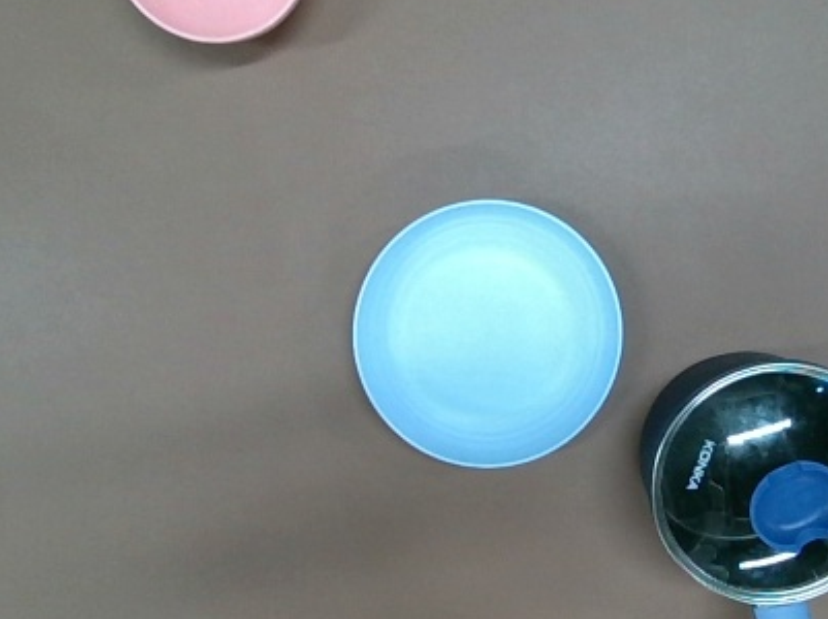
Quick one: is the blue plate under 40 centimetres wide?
Yes.

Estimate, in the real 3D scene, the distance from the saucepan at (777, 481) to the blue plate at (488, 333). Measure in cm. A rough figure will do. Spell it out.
Twenty-four centimetres.

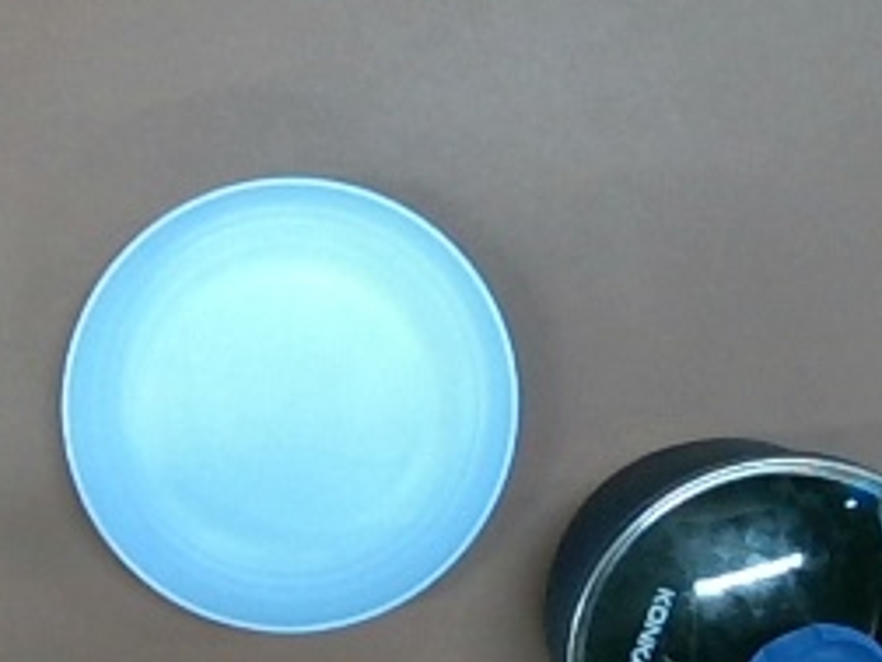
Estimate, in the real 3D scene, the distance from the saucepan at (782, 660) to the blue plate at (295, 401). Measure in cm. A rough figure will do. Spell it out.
Twenty-four centimetres.

